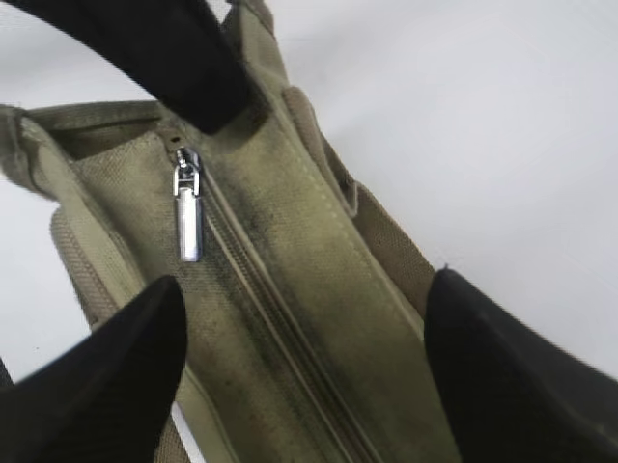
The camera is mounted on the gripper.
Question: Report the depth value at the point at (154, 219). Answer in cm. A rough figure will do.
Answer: 15 cm

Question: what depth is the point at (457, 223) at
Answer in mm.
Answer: 315 mm

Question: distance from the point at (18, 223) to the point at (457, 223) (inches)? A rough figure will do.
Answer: 12 in

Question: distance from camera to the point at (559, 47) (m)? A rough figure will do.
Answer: 0.33 m

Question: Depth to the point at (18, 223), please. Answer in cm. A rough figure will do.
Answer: 35 cm

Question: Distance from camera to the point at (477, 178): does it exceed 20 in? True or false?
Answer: false

